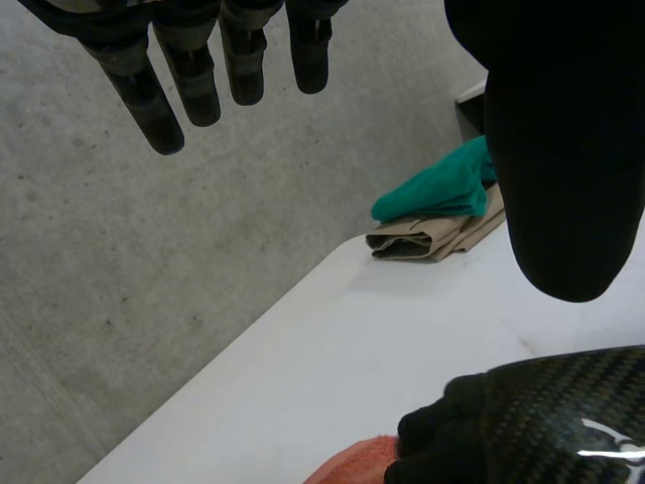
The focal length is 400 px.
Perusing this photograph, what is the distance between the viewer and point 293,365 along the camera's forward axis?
52.3cm

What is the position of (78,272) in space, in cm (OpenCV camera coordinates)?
(-34.8, 3.9, 55.6)

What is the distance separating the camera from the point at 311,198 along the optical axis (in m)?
0.928

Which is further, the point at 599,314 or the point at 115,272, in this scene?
the point at 115,272

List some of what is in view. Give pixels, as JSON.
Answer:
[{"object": "towel", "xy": [353, 465]}]

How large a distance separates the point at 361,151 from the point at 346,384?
0.788 m

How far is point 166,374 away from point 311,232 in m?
0.432

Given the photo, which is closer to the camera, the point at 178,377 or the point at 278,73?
the point at 178,377

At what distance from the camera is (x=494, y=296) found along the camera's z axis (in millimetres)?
454

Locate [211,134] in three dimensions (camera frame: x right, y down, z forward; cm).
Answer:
(-21.5, -21.2, 75.5)

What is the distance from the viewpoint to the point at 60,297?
0.537 m

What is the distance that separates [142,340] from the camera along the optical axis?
604mm

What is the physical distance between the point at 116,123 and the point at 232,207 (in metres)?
0.239

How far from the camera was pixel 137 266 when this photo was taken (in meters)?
0.617

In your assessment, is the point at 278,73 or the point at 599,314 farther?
the point at 278,73

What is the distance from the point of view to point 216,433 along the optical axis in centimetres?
46.2

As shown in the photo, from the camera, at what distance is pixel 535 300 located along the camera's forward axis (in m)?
0.414

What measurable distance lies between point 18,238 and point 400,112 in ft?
3.612
